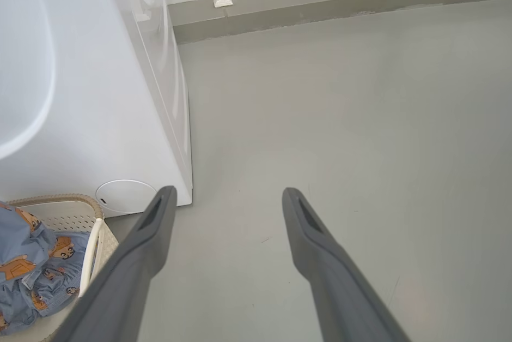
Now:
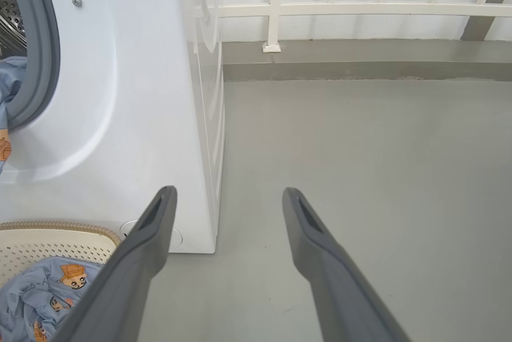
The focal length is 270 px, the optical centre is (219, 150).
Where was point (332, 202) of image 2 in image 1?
[296, 140]
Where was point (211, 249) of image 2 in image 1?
[188, 201]
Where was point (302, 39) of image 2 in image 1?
out of view
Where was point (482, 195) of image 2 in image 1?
[432, 111]
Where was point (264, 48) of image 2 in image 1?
[216, 3]
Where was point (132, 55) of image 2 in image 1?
[58, 9]
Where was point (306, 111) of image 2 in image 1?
[265, 60]
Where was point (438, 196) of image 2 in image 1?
[392, 118]
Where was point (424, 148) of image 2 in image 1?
[377, 77]
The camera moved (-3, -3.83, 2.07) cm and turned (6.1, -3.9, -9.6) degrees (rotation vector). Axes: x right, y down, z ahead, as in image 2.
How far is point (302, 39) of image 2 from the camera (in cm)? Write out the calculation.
Match in image 1: out of view, so can't triangulate
Depth by eye ≈ 114.1 cm
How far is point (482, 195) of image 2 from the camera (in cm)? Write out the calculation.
Match in image 1: (432, 111)
Lens distortion: too large to triangulate
Depth by eye ≈ 56.6 cm
